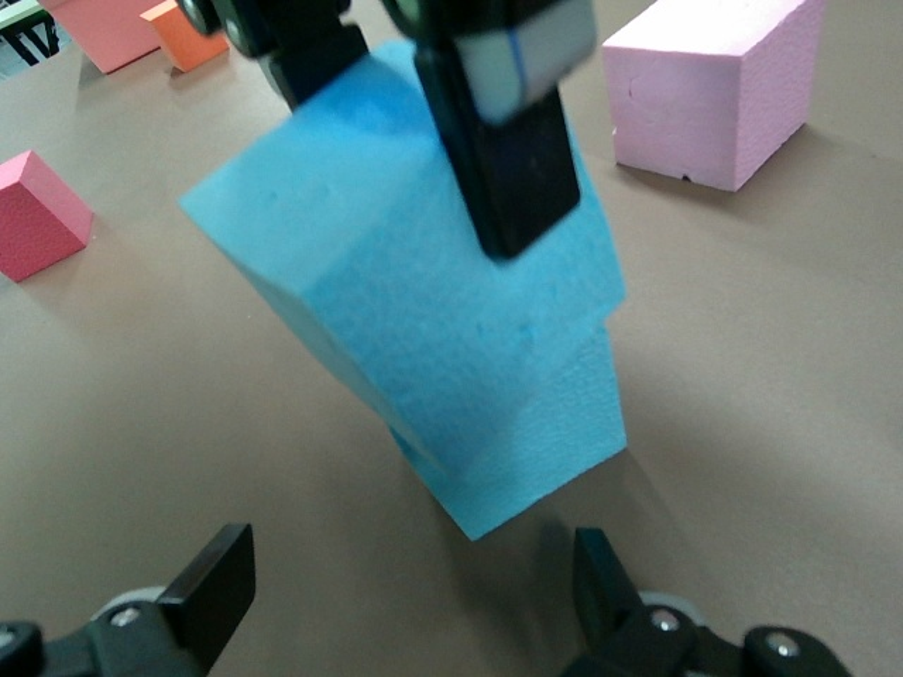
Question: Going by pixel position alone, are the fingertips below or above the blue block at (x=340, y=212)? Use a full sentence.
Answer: The fingertips appear below the blue block at (x=340, y=212) in the picture.

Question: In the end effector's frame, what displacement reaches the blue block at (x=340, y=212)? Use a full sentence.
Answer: The arm brings its fingertips to the blue block at (x=340, y=212) by translating the gripper 1.0 cm to the left, 9.0 cm up and 5.5 cm back.

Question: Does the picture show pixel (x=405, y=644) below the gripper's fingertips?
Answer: Yes.

